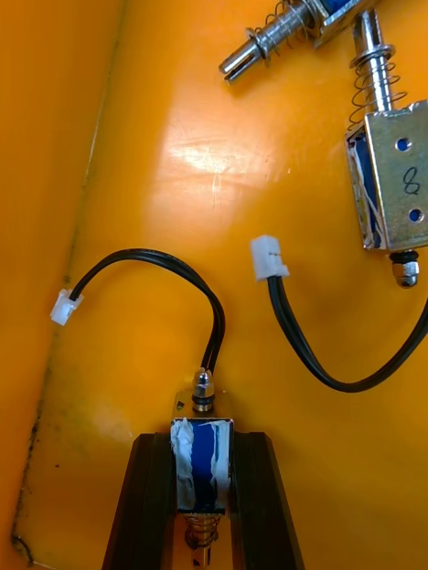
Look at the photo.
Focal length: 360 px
Seen from the camera, point [160, 50] lies at a depth of 91 mm.
The depth of point [390, 481] is 105 mm.
Measured from the camera, point [87, 511] is 114 mm away.
The range from the camera to point [399, 335] is 98 mm.
Relative to the camera, point [254, 293] sits at a depth of 99 mm.
From the lens, point [366, 442] is about 104 mm away.
The scene depth at point [162, 217] is 97 mm.
As the crow flies, point [390, 481] to point [162, 217] is 99 mm.
